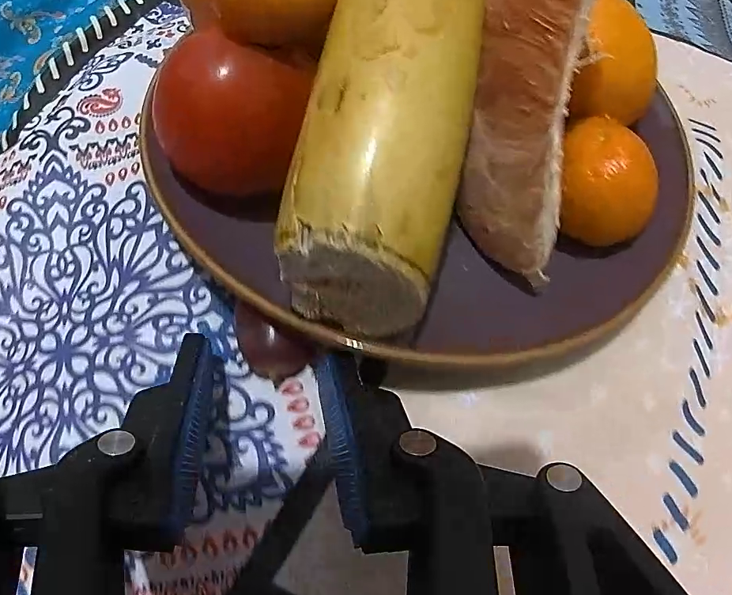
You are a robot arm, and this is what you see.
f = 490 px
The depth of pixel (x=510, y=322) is 11.6 cm.
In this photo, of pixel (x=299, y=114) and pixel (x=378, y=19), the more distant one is pixel (x=299, y=114).
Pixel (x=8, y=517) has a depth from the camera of 5.5 cm.
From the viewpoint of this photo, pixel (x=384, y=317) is 9.9 cm away.
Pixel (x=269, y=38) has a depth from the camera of 10.4 cm.
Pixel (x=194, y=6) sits 12.8 cm from the camera.
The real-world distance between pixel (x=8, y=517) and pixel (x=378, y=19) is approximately 11.2 cm.
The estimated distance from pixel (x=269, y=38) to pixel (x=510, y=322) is 9.0 cm.
